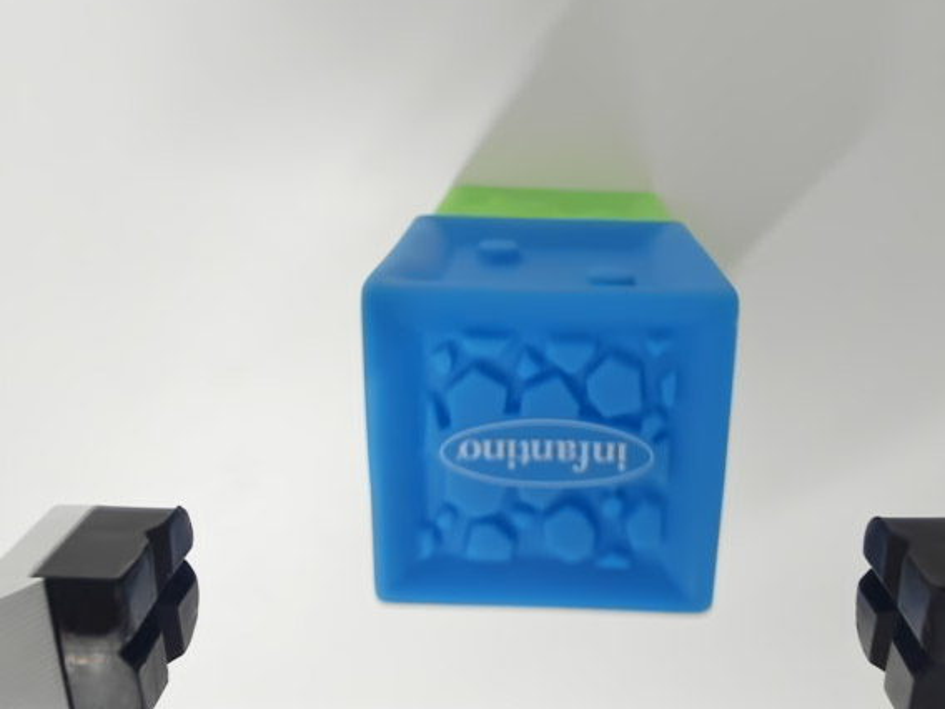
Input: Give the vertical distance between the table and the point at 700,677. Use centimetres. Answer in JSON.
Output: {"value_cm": 0.0}
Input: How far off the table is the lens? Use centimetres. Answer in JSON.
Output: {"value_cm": 21.5}
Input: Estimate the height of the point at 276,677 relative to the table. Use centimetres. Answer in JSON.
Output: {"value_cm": 0.0}
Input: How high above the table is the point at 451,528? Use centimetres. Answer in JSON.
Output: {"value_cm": 10.0}
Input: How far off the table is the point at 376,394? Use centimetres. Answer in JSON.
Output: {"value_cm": 10.1}
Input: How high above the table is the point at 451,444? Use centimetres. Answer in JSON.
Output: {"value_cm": 10.0}
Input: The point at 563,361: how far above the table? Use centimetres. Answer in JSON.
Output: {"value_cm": 9.9}
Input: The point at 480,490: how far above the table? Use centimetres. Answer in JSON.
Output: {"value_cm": 10.0}
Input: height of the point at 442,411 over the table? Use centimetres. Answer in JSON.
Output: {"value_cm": 9.9}
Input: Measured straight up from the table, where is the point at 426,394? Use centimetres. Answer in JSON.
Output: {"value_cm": 9.9}
